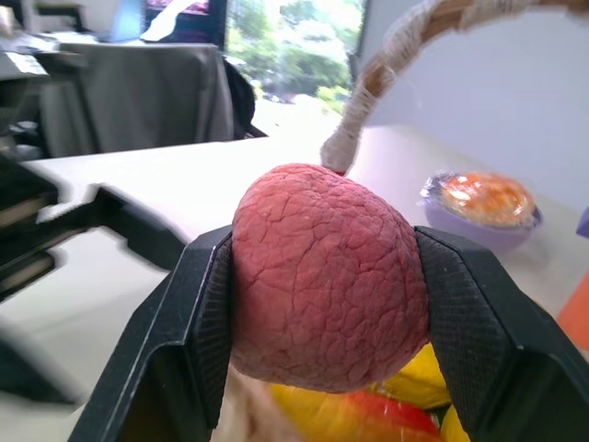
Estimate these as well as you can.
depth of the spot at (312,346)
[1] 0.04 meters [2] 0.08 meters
[2]
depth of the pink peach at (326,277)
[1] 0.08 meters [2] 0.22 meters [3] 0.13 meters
[1]
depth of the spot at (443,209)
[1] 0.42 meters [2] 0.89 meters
[1]
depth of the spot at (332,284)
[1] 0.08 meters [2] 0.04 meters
[1]
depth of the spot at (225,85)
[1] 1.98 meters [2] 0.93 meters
[2]
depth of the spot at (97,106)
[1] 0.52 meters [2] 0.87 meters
[2]
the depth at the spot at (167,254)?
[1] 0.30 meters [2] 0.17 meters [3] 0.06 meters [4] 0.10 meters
[2]
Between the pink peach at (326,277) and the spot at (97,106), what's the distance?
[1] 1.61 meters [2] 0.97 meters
[2]
